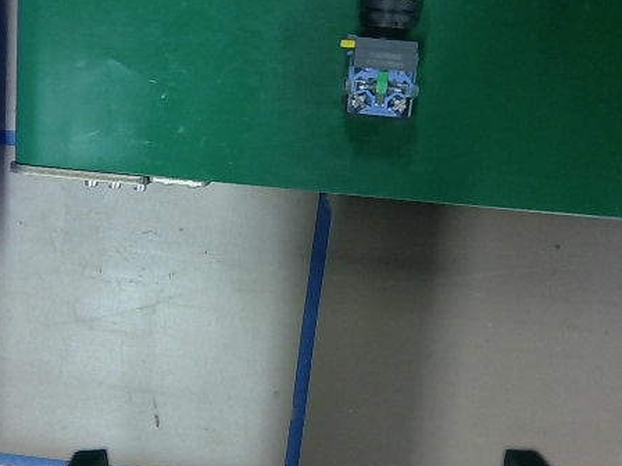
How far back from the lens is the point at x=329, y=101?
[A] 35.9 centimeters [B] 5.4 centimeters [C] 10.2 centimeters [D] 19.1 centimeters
A
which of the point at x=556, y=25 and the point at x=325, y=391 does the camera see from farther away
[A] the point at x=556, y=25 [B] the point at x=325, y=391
B
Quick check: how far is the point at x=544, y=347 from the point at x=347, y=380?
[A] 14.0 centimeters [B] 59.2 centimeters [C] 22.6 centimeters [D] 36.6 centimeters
A
